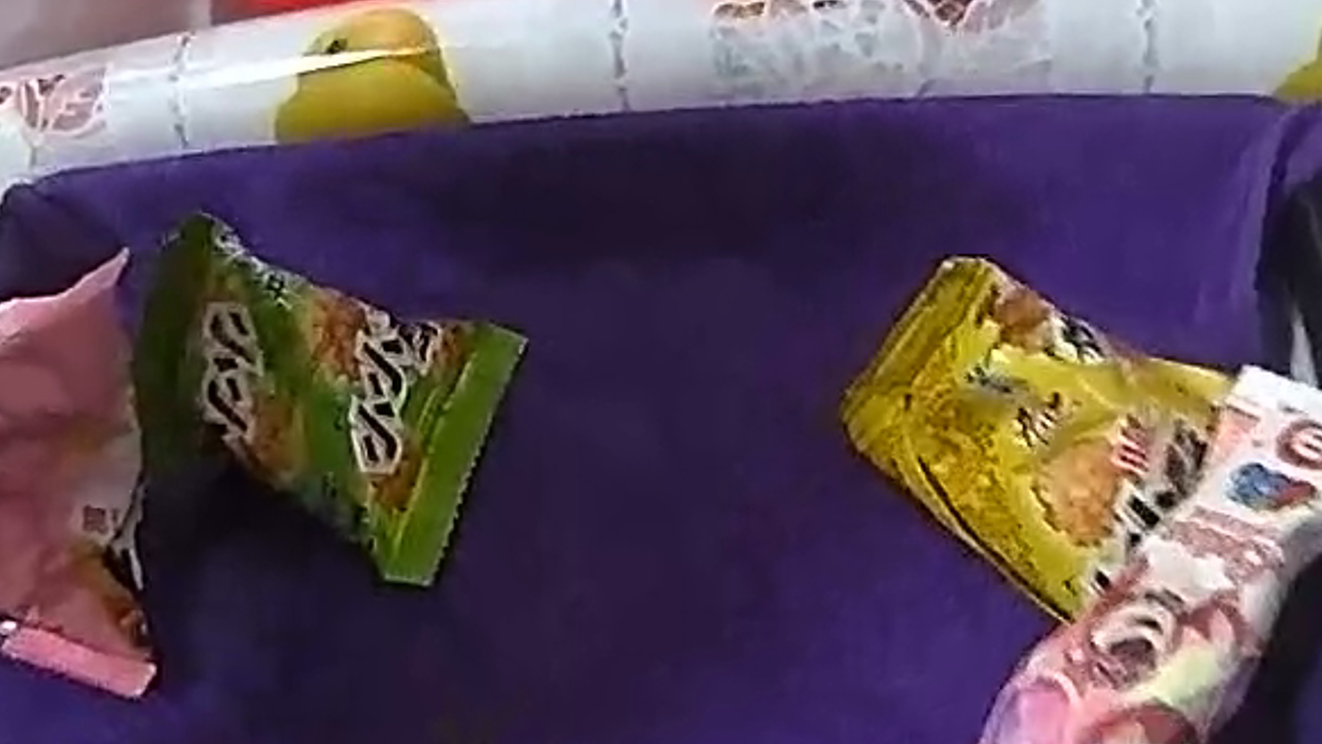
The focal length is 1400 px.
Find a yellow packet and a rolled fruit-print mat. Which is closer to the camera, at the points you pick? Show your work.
Yellow packet: pixel (1035, 443), depth ≈ 23.9 cm
Rolled fruit-print mat: pixel (1239, 57), depth ≈ 30.4 cm
Compare the depths: 23.9 < 30.4
Closer to the camera: yellow packet
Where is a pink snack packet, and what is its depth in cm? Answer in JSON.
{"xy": [14, 488], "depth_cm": 25.5}
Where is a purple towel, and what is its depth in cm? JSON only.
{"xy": [695, 602], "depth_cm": 27.1}
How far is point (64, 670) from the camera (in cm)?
26.5
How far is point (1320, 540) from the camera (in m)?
0.225
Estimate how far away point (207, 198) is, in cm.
34.3
